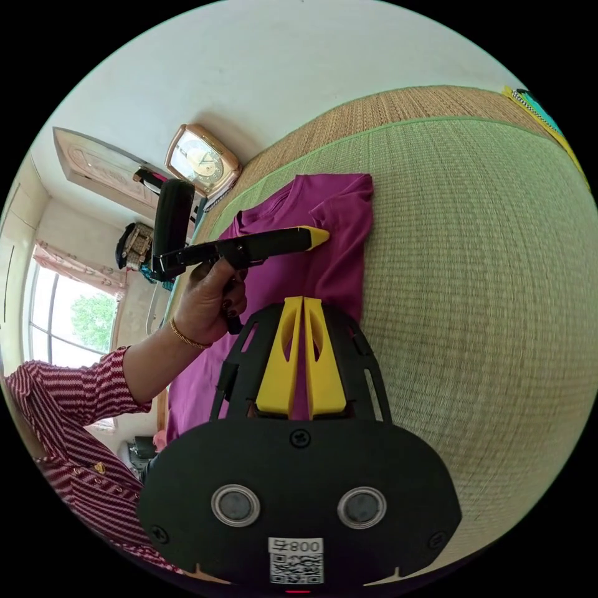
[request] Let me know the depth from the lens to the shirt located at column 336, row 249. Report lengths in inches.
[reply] ~7.6in.
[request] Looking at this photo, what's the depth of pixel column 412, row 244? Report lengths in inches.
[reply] ~6.0in.
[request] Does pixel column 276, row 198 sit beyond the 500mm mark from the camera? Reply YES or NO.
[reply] NO.
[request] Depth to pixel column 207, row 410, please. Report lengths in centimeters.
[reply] ~27.9cm.
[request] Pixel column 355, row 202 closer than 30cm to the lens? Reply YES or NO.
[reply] YES.
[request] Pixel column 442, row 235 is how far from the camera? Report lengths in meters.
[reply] ~0.133m.
